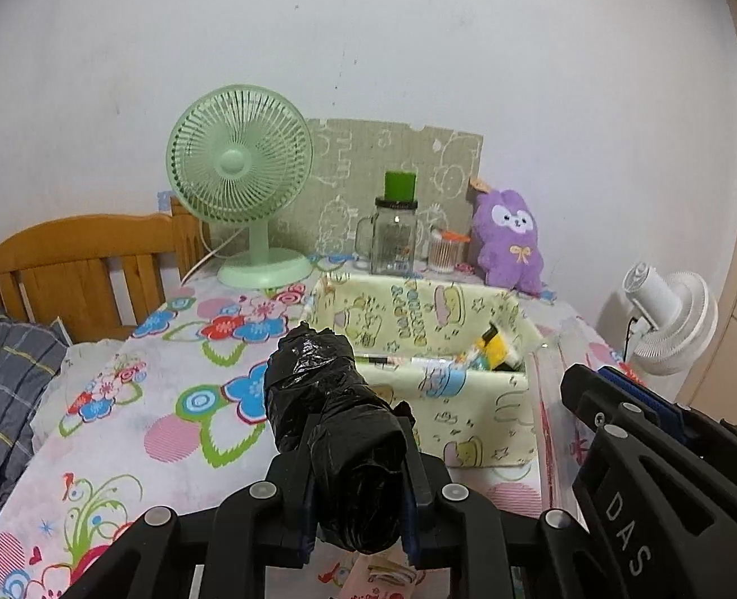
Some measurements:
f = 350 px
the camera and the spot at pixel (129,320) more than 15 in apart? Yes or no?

Yes

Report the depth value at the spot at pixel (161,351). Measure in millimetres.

362

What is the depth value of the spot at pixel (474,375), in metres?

0.202

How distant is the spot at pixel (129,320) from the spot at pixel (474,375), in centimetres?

85.9

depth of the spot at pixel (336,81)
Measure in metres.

0.572

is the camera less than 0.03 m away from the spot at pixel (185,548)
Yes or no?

No

